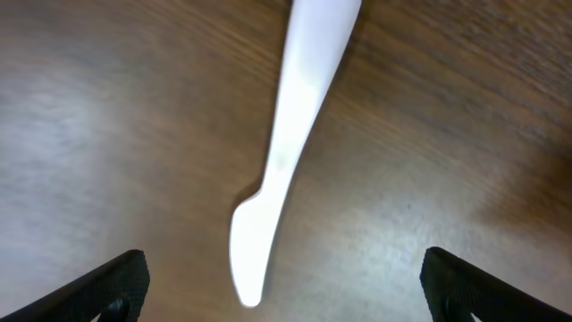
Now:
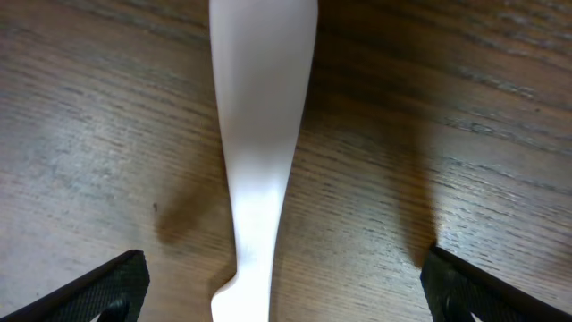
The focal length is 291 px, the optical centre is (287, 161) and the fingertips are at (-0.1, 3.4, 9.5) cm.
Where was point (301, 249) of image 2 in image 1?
[313, 174]
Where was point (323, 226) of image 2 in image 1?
[334, 158]
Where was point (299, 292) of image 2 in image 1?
[303, 211]
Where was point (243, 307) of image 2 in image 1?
[258, 220]
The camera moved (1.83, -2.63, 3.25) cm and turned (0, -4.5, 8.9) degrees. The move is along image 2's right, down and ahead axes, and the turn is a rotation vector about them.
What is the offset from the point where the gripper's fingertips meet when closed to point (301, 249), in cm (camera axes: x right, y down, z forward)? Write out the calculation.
In image 1: (313, 174)
Lens distortion: small
Corrected for the turn = (313, 174) rotated by (0, 4.5, -8.9) degrees = (338, 168)
Shift in y = 168 - 249 = -81 px
Pixels from centre = 168 - 161 = 7 px
Depth = (focal length · move down - pixels from centre · move ahead) / shift = (291 · (-2.63) - 7 · 3.25) / (-81) = (-765.33 - 22.75) / (-81) = -788.08 / (-81) = 9.7 cm
Right of the camera = (x - centre x) · depth / focal length = (301 - 287) · 9.7 / 291 = 0.5 cm
Down from the camera = (y - centre y) · depth / focal length = (249 - 161) · 9.7 / 291 = 2.9 cm
From the fingertips = (right, down, depth) - fingertips = (0.5, 2.9, 9.7) - (-0.1, 3.4, 9.5) = (0.6, -0.5, 0.2) cm
If I closed now, would that point be between the fingertips? yes
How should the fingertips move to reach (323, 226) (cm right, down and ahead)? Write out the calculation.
In image 1: (334, 158)
Lens distortion: small
Corrected for the turn = (334, 158) rotated by (0, 4.5, -8.9) degrees = (357, 149)
Shift in y = 149 - 226 = -77 px
Pixels from centre = 149 - 161 = -12 px
Depth = (focal length · move down - pixels from centre · move ahead) / shift = (291 · (-2.63) - (-12) · 3.25) / (-77) = (-765.33 - (-39)) / (-77) = -726.33 / (-77) = 9.4 cm
Right of the camera = (x - centre x) · depth / focal length = (323 - 287) · 9.4 / 291 = 1.2 cm
Down from the camera = (y - centre y) · depth / focal length = (226 - 161) · 9.4 / 291 = 2.1 cm
From the fingertips = (right, down, depth) - fingertips = (1.2, 2.1, 9.4) - (-0.1, 3.4, 9.5) = (1.3, -1.3, -0.1) cm
If I closed now, would that point be between the fingertips? maybe
